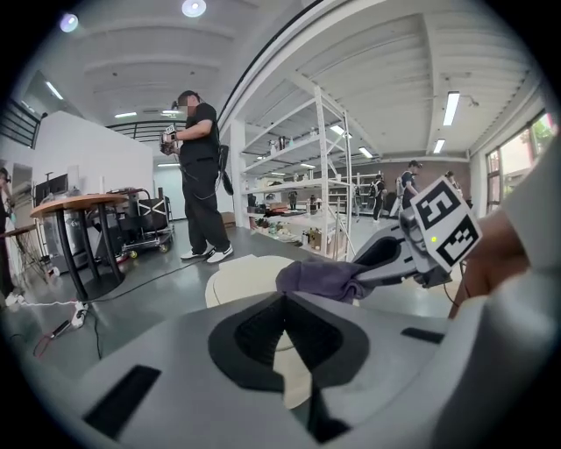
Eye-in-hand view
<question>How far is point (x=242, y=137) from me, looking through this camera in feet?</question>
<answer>7.9</answer>
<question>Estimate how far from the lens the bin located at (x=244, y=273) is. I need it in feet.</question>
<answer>0.9</answer>
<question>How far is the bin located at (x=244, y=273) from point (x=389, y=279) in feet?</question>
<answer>0.9</answer>
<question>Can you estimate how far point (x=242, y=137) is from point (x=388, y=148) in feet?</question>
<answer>17.8</answer>
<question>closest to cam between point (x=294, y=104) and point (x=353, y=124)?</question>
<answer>point (x=294, y=104)</answer>
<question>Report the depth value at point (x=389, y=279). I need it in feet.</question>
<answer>0.5</answer>
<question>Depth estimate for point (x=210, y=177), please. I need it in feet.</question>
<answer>3.5</answer>
